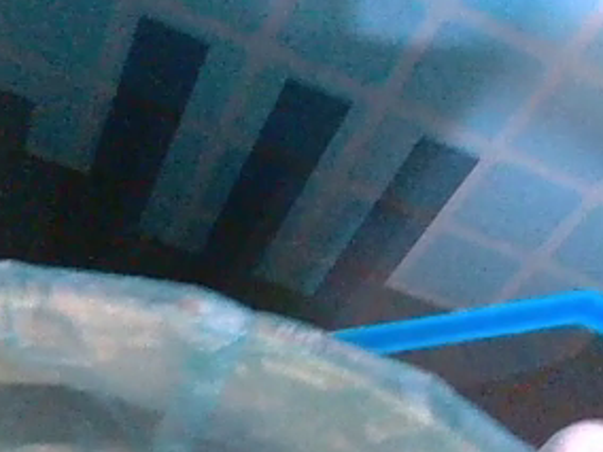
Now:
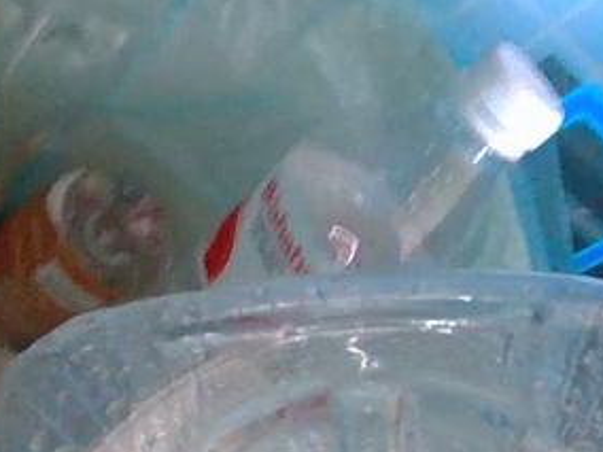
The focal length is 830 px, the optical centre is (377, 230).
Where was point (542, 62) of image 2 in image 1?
out of view
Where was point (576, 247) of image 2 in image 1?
out of view
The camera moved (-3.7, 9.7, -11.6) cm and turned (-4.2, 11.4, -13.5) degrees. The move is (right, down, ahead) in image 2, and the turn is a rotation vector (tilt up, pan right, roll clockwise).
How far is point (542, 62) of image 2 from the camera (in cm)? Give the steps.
Match in image 1: out of view, so can't triangulate
Depth ≈ 41.4 cm
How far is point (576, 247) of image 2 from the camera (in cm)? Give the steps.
Match in image 1: out of view, so can't triangulate
Depth ≈ 51.0 cm
